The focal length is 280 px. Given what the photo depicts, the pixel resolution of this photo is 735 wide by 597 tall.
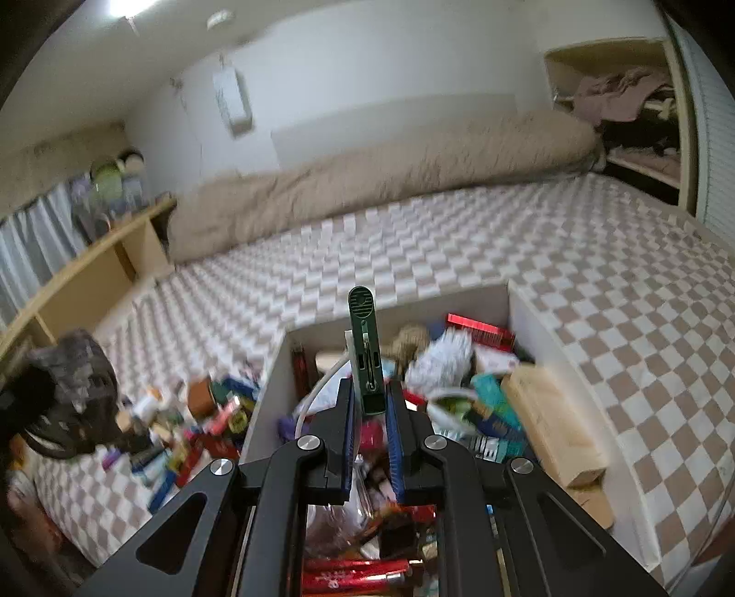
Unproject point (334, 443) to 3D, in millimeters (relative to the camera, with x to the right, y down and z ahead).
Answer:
(-11, 38, 79)

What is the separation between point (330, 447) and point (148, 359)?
73.7 centimetres

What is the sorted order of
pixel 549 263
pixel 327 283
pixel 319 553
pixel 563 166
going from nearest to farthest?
pixel 319 553 < pixel 549 263 < pixel 327 283 < pixel 563 166

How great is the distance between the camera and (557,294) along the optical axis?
0.395 metres

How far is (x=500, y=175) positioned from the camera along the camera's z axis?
2.724 ft

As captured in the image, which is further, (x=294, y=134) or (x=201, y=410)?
(x=294, y=134)

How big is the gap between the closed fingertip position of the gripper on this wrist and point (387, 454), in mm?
100

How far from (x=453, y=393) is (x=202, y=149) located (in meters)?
1.505

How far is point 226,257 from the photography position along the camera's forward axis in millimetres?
990

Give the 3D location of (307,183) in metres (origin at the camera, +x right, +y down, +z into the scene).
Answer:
(-0.244, -0.514, 0.994)

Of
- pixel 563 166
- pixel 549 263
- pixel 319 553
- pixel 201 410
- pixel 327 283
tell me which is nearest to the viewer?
pixel 319 553

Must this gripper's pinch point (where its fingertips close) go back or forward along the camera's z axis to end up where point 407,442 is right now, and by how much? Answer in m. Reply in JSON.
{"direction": "back", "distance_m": 0.049}

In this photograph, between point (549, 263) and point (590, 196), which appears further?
point (590, 196)

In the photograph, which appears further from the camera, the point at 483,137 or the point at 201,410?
the point at 483,137

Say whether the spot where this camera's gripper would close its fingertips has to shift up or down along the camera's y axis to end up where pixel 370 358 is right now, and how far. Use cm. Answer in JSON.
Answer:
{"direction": "up", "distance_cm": 2.0}

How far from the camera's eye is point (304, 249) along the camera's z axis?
821mm

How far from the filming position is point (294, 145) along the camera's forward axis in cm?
108.7

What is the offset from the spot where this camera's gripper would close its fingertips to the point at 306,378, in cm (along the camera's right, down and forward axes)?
(-7.3, 3.4, 18.3)

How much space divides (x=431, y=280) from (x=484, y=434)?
378mm

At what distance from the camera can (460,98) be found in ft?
3.096

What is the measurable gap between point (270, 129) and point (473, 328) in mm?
1275

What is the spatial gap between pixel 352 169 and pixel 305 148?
13.45 inches

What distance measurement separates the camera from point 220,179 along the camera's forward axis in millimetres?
1034

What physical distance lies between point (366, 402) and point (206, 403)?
377 millimetres

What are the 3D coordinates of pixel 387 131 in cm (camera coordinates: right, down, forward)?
(7.3, -81.5, 105.7)

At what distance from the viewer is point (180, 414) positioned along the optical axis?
1.265 ft

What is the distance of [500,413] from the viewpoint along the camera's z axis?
199 mm
